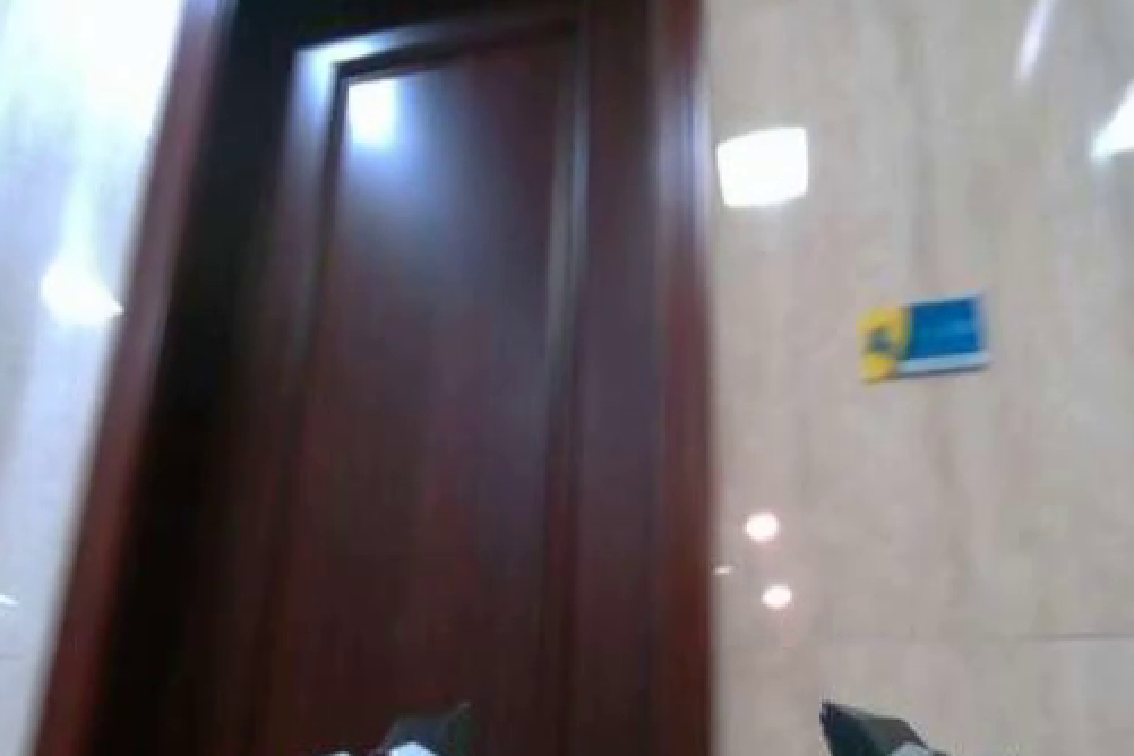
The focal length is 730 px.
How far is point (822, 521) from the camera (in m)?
0.749
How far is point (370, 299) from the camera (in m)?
1.074
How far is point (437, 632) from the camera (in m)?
0.913
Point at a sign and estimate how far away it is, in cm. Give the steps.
Location: (926, 338)
Edge pixels: (861, 346), (983, 331)
Span in the image = √((983 - 861)² + (346 - 331)²) = 123 px
Physical span ≈ 12.4 cm
Depth = focal length · physical span / span in the image = 730 · 12.4 / 123 = 73.6 cm
